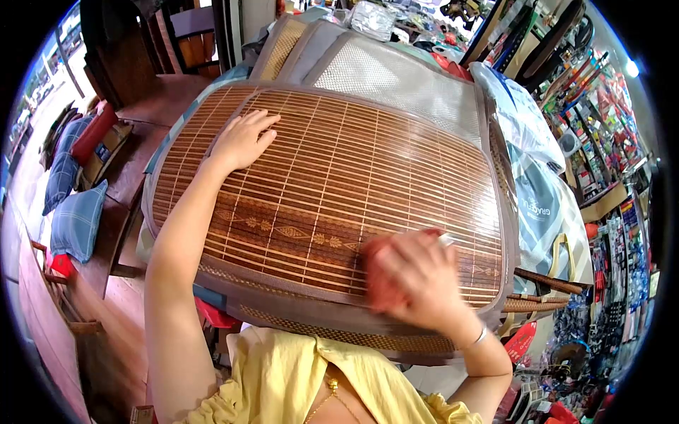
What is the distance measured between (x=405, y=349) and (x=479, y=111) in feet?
2.201

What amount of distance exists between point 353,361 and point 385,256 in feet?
0.509

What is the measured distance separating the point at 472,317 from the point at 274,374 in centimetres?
27.6

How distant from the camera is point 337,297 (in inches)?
11.70

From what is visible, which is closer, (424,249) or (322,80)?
(424,249)

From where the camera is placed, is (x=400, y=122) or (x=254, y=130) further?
(x=400, y=122)

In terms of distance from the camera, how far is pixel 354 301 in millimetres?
298

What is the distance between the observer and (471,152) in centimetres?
42.7

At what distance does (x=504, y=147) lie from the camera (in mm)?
469

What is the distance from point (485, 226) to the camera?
0.347 m

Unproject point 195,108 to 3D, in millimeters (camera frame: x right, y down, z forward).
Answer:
(-313, -240, 379)

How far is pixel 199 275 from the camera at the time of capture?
1.091 feet

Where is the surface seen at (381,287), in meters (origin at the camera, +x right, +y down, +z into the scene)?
(0.061, 0.092, 0.258)

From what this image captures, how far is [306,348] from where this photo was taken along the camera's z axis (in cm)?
25.2

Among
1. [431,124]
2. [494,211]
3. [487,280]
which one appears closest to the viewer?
[487,280]

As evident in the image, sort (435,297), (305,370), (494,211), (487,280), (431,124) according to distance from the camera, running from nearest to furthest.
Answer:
(305,370) → (435,297) → (487,280) → (494,211) → (431,124)

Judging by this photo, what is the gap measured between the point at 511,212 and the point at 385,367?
0.457 metres

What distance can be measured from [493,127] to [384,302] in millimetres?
606

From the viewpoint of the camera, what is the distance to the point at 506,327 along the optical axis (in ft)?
1.343

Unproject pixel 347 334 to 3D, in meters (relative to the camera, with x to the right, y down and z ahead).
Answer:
(0.026, 0.211, 0.338)

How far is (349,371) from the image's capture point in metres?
0.222

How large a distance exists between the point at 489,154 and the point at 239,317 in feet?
2.244

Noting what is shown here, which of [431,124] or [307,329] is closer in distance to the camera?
[307,329]
